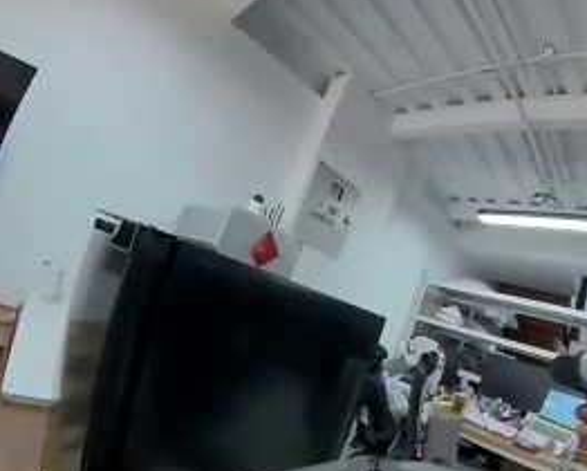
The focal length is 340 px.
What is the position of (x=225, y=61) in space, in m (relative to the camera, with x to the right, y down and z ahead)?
(-0.440, -1.074, 2.083)

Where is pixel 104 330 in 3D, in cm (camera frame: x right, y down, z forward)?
(-17.3, 7.9, 28.8)

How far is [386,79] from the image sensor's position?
2.40 meters

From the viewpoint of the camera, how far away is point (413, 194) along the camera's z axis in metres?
3.25

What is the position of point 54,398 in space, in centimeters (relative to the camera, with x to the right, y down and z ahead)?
(-35.2, 21.2, 41.6)

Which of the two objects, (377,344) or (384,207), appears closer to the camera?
(377,344)

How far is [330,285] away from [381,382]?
82.3 cm

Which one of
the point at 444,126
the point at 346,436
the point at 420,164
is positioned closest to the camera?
the point at 346,436

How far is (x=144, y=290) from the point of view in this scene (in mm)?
293

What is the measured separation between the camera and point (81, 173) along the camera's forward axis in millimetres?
1671

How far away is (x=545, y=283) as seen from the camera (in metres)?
3.90

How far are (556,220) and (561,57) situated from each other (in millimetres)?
1315

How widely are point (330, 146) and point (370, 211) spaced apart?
2.071 ft

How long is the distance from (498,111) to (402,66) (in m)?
0.72

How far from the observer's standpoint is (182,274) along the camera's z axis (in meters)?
0.31

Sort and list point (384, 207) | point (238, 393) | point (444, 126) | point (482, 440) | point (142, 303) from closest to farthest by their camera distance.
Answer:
point (142, 303)
point (238, 393)
point (482, 440)
point (444, 126)
point (384, 207)

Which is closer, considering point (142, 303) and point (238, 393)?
point (142, 303)

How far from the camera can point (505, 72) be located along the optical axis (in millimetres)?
1627

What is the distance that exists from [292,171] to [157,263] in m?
2.16

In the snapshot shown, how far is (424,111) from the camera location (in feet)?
8.21

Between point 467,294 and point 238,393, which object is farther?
point 467,294

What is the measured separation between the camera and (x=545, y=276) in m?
3.69

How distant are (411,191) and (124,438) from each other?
3303mm
